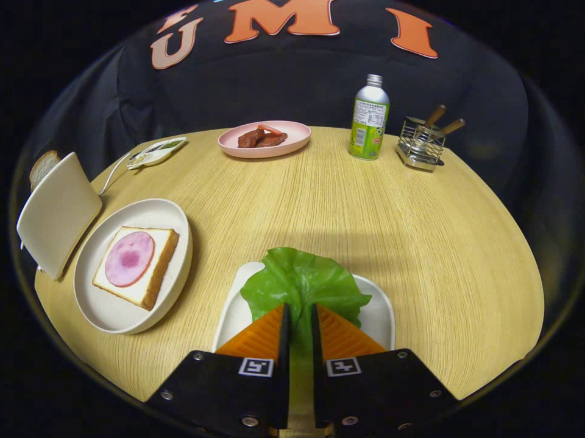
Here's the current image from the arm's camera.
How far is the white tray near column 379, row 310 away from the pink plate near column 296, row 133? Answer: About 441 millimeters, straight-line.
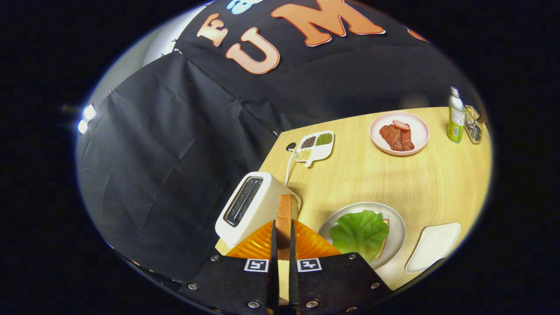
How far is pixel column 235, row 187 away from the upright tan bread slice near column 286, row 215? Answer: About 899 millimeters, straight-line.
